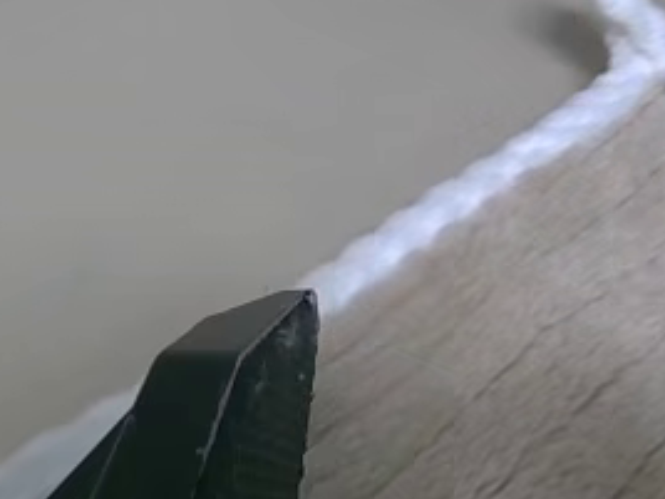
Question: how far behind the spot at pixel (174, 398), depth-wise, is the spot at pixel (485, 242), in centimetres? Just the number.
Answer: 9.1

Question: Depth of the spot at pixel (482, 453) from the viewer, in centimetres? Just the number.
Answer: 13.6

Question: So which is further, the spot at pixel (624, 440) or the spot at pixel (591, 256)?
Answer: spot at pixel (591, 256)

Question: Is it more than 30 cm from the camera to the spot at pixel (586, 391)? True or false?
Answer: false

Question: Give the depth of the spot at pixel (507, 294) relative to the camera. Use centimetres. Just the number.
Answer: 15.7

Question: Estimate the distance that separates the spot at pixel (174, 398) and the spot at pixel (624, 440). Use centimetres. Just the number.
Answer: 8.3

